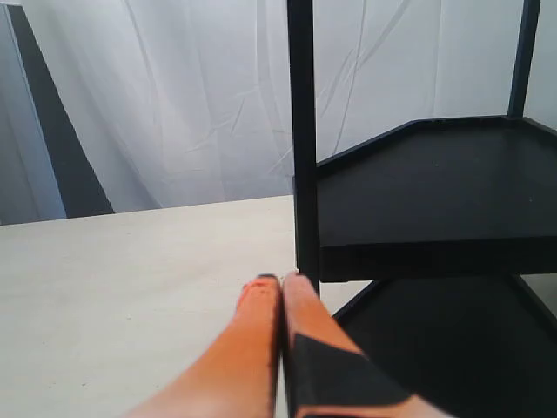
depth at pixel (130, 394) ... 37.0 cm
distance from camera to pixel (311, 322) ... 8.7 cm
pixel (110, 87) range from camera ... 75.1 cm
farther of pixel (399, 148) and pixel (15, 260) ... Pixel (15, 260)
